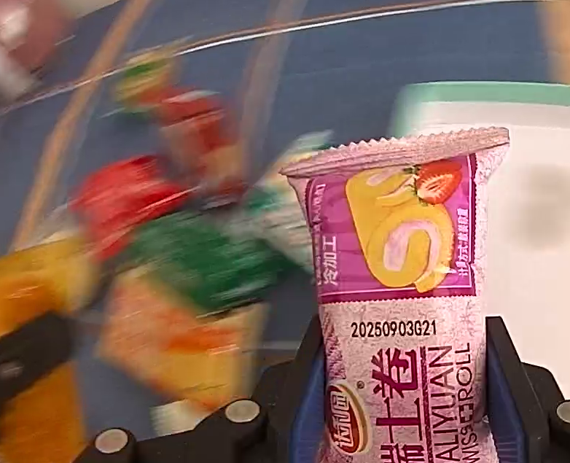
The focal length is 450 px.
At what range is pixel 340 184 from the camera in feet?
0.340

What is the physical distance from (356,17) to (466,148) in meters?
0.248

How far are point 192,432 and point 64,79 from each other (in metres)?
0.515

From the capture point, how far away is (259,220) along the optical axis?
0.740 feet

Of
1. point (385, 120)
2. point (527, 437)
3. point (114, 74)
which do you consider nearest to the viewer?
point (527, 437)

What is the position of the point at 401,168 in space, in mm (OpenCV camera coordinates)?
(26, -14, 99)

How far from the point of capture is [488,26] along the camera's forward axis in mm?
248

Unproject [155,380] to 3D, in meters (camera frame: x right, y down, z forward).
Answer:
(-0.071, 0.077, 0.222)

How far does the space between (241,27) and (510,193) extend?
263mm

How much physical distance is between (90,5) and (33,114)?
214mm

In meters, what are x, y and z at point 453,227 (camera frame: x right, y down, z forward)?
(0.036, -0.001, 0.093)

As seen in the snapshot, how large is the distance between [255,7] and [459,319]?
34.9cm

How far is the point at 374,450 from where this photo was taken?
93mm

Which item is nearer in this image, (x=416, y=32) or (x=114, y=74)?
(x=416, y=32)

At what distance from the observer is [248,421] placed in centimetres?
7.9

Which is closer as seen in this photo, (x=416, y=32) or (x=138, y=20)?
(x=416, y=32)

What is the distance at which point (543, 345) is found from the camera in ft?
0.546

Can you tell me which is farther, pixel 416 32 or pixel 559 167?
pixel 416 32

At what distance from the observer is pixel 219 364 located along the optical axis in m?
0.208

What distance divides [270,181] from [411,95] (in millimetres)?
86

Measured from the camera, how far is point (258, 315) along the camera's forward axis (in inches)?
9.22

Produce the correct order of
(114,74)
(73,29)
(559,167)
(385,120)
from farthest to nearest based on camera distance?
(73,29), (114,74), (385,120), (559,167)

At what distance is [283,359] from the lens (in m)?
0.219
